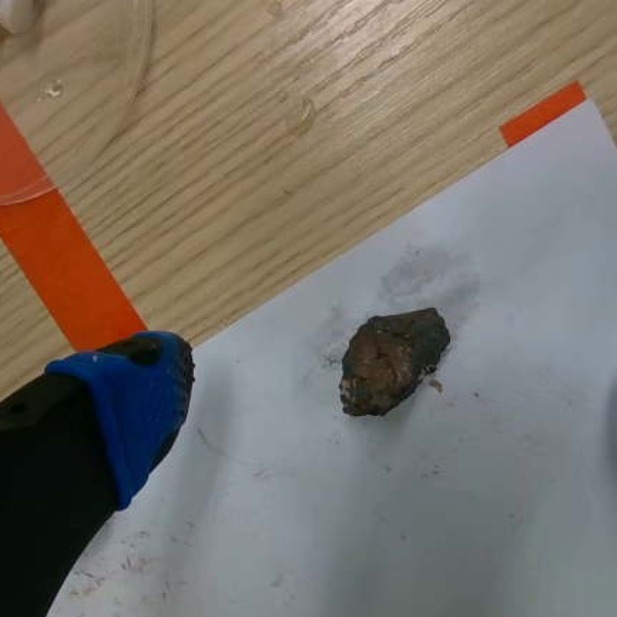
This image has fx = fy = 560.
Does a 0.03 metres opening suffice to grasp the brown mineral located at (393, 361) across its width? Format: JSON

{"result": true}

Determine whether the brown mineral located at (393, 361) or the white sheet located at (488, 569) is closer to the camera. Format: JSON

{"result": "brown mineral"}

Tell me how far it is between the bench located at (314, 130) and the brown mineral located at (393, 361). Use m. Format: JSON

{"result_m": 0.057}

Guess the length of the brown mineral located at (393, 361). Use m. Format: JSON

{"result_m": 0.030}

